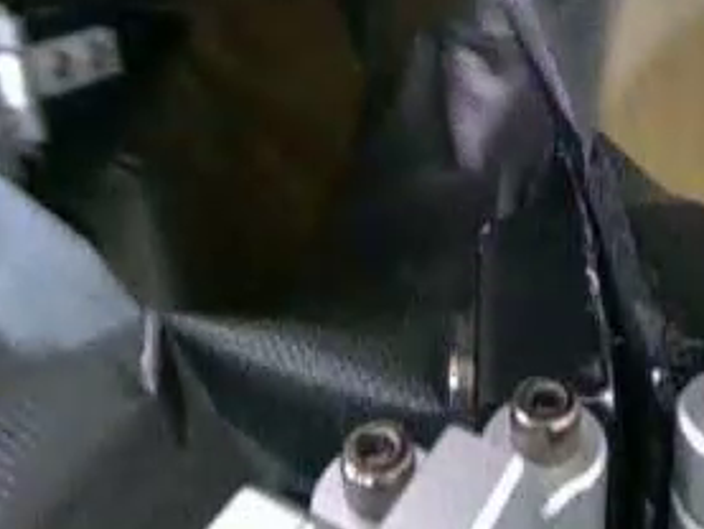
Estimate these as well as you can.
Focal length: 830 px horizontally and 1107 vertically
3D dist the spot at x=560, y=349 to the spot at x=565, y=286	1.0 cm
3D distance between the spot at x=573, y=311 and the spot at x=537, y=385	1.7 cm
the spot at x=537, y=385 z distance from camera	8.6 cm
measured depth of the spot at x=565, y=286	10.4 cm
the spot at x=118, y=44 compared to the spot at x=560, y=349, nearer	the spot at x=560, y=349
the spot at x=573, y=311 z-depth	10.0 cm
